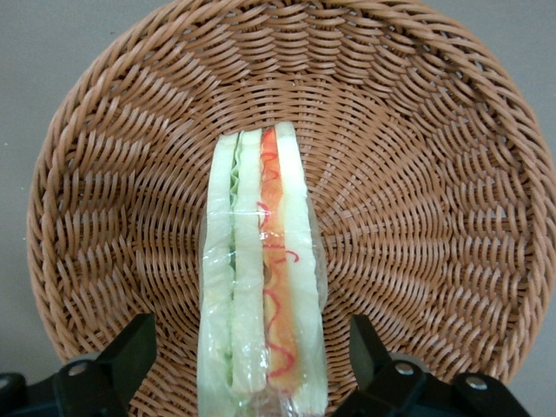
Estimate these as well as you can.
Depth to the woven basket wall at <452, 217>, please. [millimetres] Leave out the unit.
224
Check whether the distance from the camera to point <178, 104> is below 100 mm.
No
So how far is the woven basket wall at <452, 217> from point <162, 120>? [millimetres] Leave out the unit.
198
Where along the depth axis is point <41, 37>, counting from the camera? [millimetres] Leave out the unit.
215
Estimate how far from the lens point <160, 110> is. [millimetres] Leave out the unit.
201
Please compare point <498, 335> and point <124, 59> and say which is nearer to the camera.
point <124, 59>
